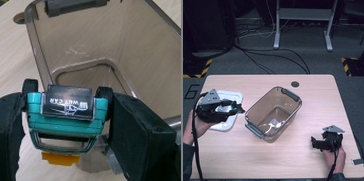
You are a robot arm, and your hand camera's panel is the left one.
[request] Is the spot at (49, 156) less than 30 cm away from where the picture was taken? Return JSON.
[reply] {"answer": true}
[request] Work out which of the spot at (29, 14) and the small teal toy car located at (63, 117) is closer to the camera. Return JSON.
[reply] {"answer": "small teal toy car located at (63, 117)"}
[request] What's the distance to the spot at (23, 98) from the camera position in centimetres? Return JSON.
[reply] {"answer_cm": 10.2}
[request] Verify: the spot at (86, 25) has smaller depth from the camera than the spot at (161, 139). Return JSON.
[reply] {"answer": false}
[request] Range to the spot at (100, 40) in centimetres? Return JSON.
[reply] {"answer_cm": 41.2}
